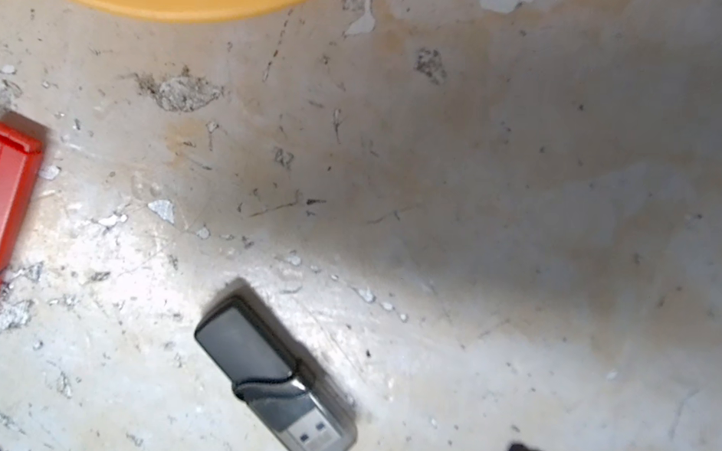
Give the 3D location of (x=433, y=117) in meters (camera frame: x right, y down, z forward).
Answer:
(0.017, -0.026, 0.141)

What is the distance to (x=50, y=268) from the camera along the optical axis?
0.447 feet

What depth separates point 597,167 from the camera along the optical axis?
15.1cm

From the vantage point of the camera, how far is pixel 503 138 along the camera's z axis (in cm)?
14.5

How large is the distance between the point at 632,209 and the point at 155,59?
0.13 metres

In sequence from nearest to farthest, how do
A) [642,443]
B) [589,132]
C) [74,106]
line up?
1. [74,106]
2. [589,132]
3. [642,443]

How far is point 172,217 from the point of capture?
138 millimetres

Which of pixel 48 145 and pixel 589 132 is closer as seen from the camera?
pixel 48 145

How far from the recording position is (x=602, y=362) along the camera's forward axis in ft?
0.54

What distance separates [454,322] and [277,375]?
2.02 inches

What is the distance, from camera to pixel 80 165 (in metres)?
0.13

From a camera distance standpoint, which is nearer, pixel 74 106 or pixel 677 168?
pixel 74 106

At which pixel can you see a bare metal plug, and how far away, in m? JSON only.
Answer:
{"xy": [314, 436], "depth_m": 0.153}

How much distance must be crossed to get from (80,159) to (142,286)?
0.128 feet

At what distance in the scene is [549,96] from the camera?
144mm

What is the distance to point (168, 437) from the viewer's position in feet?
0.51

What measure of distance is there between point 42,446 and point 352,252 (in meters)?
0.12

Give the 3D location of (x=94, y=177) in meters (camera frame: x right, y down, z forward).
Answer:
(-0.074, -0.012, 0.132)
